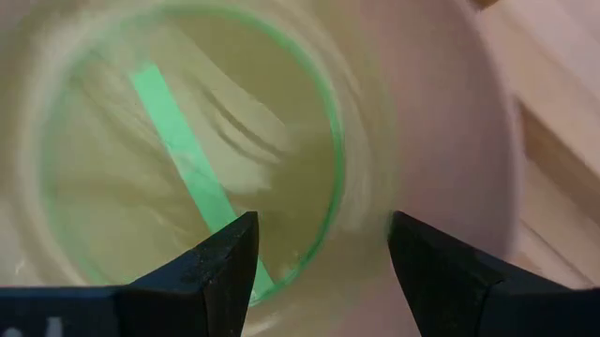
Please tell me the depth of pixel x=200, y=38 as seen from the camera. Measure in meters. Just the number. 0.123
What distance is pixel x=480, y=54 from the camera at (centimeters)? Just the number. 11.3
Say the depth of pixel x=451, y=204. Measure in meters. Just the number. 0.121
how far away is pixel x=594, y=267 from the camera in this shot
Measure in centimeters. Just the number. 12.6
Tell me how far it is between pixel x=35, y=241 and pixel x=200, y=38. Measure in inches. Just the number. 4.4
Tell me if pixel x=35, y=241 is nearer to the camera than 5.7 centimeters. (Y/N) N
